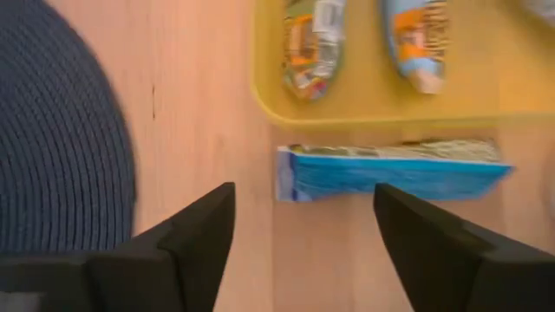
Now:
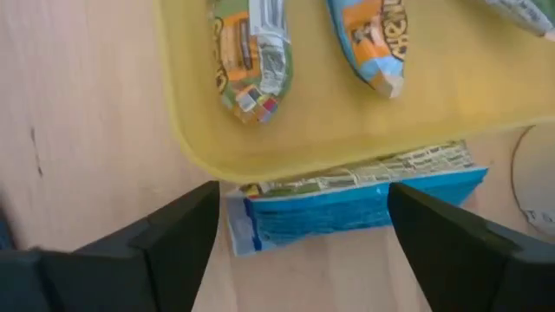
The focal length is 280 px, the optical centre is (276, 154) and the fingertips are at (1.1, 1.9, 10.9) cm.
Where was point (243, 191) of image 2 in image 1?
[290, 149]
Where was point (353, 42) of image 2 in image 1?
[397, 44]
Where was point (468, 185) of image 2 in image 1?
[487, 176]
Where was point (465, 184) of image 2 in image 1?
[483, 173]
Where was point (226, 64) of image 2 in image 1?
[292, 52]
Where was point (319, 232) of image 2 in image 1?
[346, 190]
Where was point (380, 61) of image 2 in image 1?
[418, 61]
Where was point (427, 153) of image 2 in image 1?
[454, 146]
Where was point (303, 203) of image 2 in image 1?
[335, 162]
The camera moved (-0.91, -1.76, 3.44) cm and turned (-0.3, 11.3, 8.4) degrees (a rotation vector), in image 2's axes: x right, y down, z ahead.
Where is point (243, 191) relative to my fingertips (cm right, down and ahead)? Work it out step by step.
In image 1: (290, 149)
Lens distortion: small
Corrected for the turn = (290, 149) rotated by (0.3, -11.3, -8.4) degrees = (234, 150)
Shift in y = 150 - 191 = -41 px
Pixels from centre = 150 - 154 = -4 px
Depth = (focal length * move down - pixels from centre * move ahead) / shift = (280 * (-1.76) - (-4) * 3.44) / (-41) = (-492.8 - (-13.76)) / (-41) = -479.04 / (-41) = 11.7 cm
Right of the camera = (x - centre x) * depth / focal length = (243 - 276) * 11.7 / 280 = -1.4 cm
Down from the camera = (y - centre y) * depth / focal length = (191 - 154) * 11.7 / 280 = 1.5 cm
From the fingertips = (right, down, depth) - fingertips = (-1.4, 1.5, 11.7) - (1.1, 1.9, 10.9) = (-2.5, -0.4, 0.8) cm
Between the fingers? maybe
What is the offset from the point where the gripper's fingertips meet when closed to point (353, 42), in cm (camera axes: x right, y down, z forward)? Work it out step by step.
In image 1: (397, 44)
Lens distortion: small
Corrected for the turn = (397, 44) rotated by (0.3, -11.3, -8.4) degrees = (320, 37)
Shift in x = 320 - 353 = -33 px
Pixels from centre = 320 - 276 = 44 px
Depth = (focal length * move right - pixels from centre * move ahead) / shift = (280 * (-0.91) - 44 * 3.44) / (-33) = (-254.8 - 151.36) / (-33) = -406.16 / (-33) = 12.3 cm
Right of the camera = (x - centre x) * depth / focal length = (353 - 276) * 12.3 / 280 = 3.4 cm
Down from the camera = (y - centre y) * depth / focal length = (42 - 154) * 12.3 / 280 = -4.9 cm
From the fingertips = (right, down, depth) - fingertips = (3.4, -4.9, 12.3) - (1.1, 1.9, 10.9) = (2.3, -6.8, 1.4) cm
Between the fingers? no
